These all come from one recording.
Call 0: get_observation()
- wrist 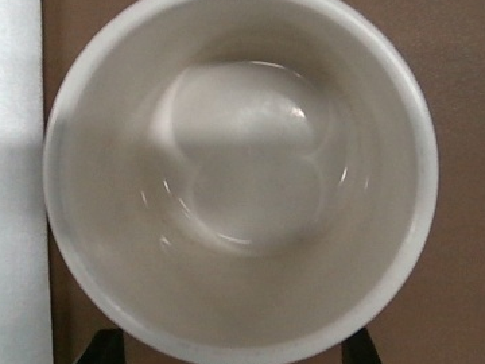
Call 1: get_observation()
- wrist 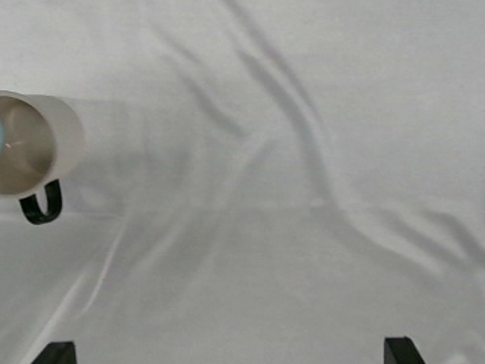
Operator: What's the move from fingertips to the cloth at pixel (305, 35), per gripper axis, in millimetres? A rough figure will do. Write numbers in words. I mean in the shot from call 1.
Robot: Right by fifty-three millimetres, up by one hundred thirty-nine millimetres, forward by three hundred eighty-two millimetres.
